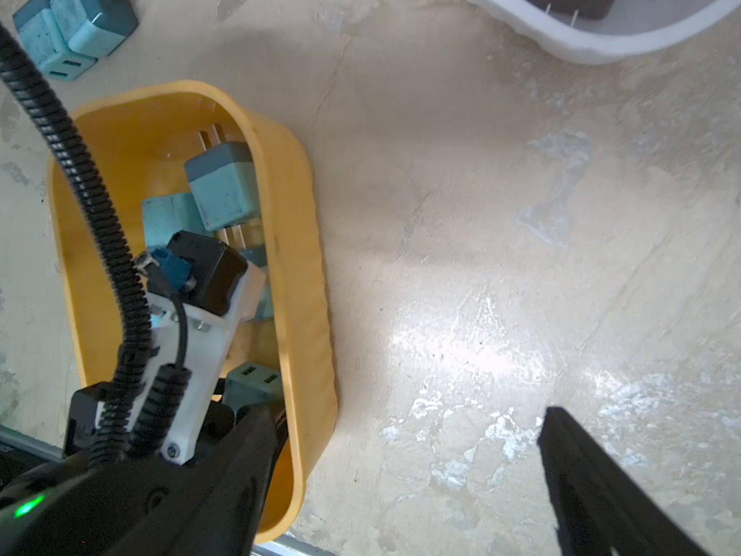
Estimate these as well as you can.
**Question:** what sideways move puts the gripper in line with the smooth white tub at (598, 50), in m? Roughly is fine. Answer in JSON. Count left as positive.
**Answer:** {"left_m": -0.07}

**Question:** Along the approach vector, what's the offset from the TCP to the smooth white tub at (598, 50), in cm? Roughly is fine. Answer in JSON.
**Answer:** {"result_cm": 8}

